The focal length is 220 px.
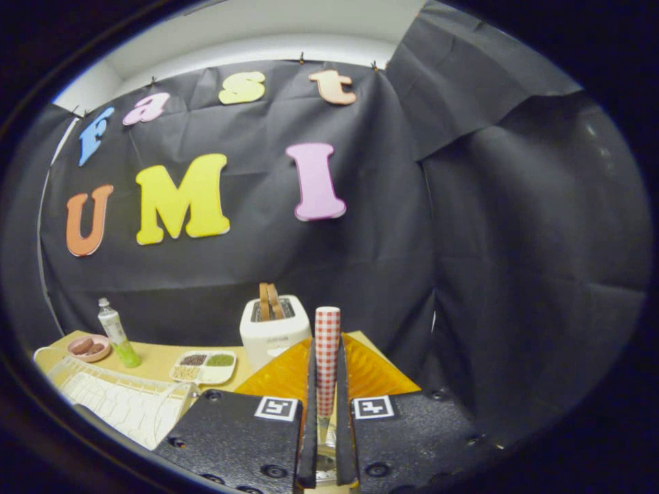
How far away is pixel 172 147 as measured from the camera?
561mm

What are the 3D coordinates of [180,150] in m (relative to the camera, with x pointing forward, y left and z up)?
(0.572, 0.526, 0.397)

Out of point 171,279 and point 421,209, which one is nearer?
point 171,279

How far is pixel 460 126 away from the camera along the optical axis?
0.503 metres

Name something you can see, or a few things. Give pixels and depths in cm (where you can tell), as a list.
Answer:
- orange plate (283, 377)
- spoon (327, 326): 12.0 cm
- white wire dish rack (123, 405)
- small pink bowl (88, 348)
- divided snack tray (204, 367): 37.0 cm
- green-filled bottle (116, 333)

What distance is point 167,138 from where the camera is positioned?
1.800ft

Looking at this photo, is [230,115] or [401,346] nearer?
[230,115]

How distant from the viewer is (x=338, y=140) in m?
0.706

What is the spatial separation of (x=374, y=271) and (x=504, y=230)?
0.454m

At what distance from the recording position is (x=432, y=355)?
2.497 ft

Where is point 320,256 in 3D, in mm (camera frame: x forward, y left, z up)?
(701, 27, -36)

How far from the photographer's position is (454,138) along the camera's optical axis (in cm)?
55.2

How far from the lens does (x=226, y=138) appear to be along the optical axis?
62.0cm

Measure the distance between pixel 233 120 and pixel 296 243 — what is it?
58.2cm

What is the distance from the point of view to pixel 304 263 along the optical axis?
0.686m

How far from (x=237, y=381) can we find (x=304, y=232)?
0.515 meters

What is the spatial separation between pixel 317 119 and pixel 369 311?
0.834 m

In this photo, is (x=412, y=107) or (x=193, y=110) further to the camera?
(x=412, y=107)
